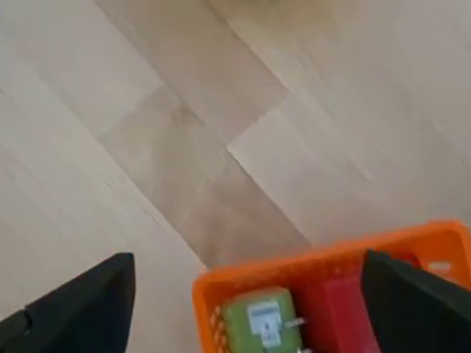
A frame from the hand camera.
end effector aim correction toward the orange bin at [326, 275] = 3.7 centimeters to the right and 4.2 centimeters down
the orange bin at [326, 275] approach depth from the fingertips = 6.9 centimeters
